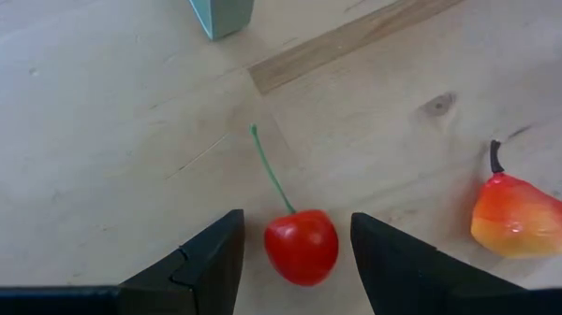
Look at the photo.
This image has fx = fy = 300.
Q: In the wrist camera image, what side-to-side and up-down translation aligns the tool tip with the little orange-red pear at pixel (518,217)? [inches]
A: right by 3.0 / up by 0.2
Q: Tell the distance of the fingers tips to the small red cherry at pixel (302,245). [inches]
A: 0.6
